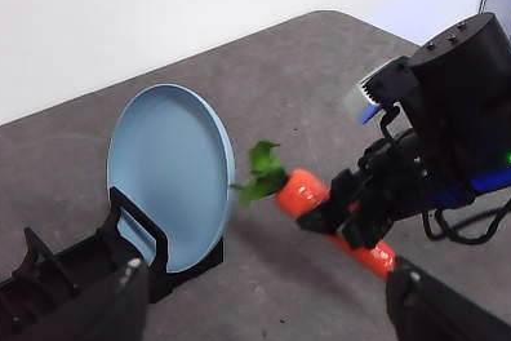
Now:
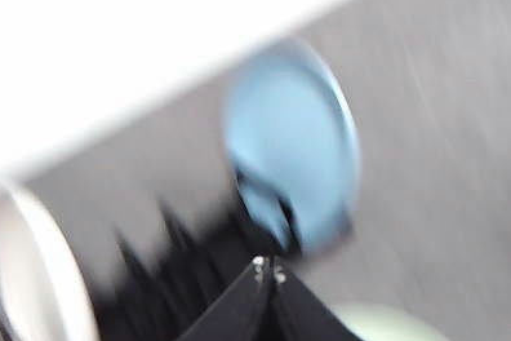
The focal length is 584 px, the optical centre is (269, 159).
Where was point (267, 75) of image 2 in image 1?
[155, 102]
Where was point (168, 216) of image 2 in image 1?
[30, 231]
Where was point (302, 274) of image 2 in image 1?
[166, 306]
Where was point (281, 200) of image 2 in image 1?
[154, 229]
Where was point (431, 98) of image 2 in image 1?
[315, 143]
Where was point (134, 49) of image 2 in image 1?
[22, 52]
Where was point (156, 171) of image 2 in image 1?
[28, 183]
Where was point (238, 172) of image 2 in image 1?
[113, 195]
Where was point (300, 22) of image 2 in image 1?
[201, 49]
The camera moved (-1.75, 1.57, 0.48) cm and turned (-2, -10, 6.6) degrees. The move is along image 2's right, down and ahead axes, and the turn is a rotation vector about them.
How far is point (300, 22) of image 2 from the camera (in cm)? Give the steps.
Same point in image 1: (201, 49)
Lens distortion: small
Corrected for the turn = (201, 49) rotated by (2, 10, -6.6) degrees = (290, 31)
Disparity in x = 290 - 300 = -10 px
Pixels from centre = 290 - 269 = 21 px
Depth = (focal length · move right - pixels from centre · move ahead) / disparity = (584 · (-1.75) - 21 · 0.48) / (-10) = (-1022 - 10.08) / (-10) = -1032.08 / (-10) = 103.2 cm
